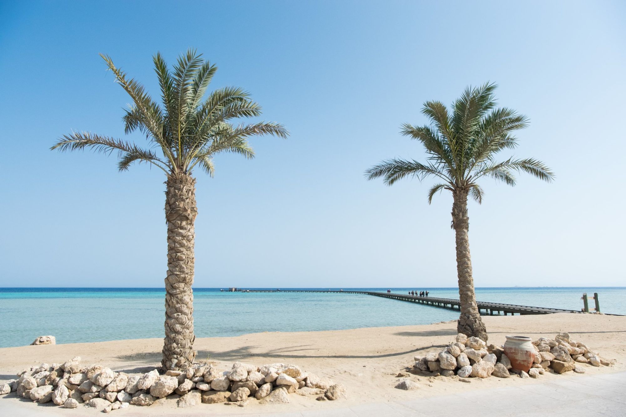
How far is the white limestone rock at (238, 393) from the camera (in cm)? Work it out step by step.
Edges: (229, 396), (250, 393)
Physical size ~ 37.7 cm
Size in the image = sqrt((250 - 229)**2 + (396 - 393)**2) = 21 px
Focal length ~ 380 px
Depth = focal length * physical size / size in the image = 380 * 37.7 / 21 = 682.2 cm
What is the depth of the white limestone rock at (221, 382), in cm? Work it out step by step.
Edges: (210, 383), (229, 383)
Physical size ~ 34.2 cm
Size in the image = 229 - 210 = 19 px
Depth = focal length * physical size / size in the image = 380 * 34.2 / 19 = 684.0 cm
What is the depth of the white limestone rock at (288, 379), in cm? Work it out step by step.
Edges: (275, 382), (297, 382)
Physical size ~ 39.9 cm
Size in the image = 297 - 275 = 22 px
Depth = focal length * physical size / size in the image = 380 * 39.9 / 22 = 689.2 cm
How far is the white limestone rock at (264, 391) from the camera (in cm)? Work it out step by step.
Edges: (255, 398), (272, 383)
Physical size ~ 38.5 cm
Size in the image = sqrt((272 - 255)**2 + (398 - 383)**2) = 23 px
Depth = focal length * physical size / size in the image = 380 * 38.5 / 23 = 636.1 cm
